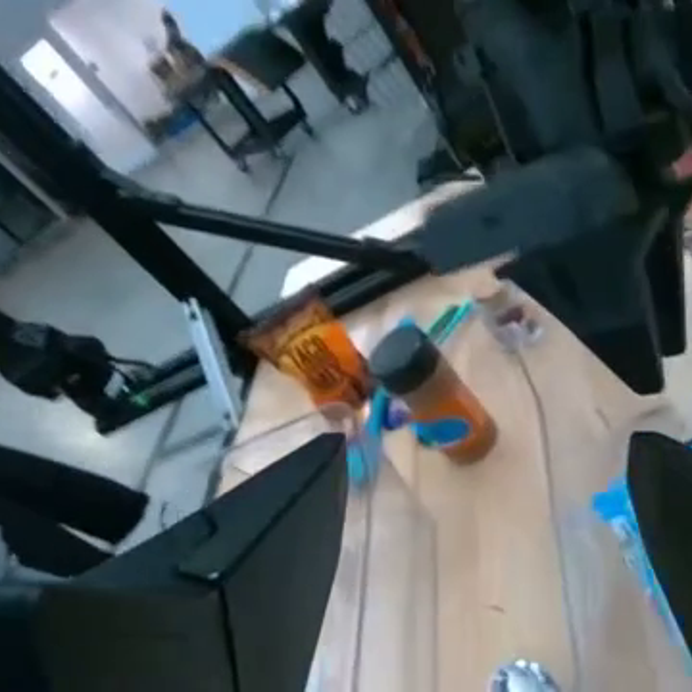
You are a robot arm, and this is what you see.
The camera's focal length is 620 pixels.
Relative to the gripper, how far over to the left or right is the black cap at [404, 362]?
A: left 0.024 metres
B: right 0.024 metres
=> A
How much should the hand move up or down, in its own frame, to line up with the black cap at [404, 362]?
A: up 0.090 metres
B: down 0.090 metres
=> B
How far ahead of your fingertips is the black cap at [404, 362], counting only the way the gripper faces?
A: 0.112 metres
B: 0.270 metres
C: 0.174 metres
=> B
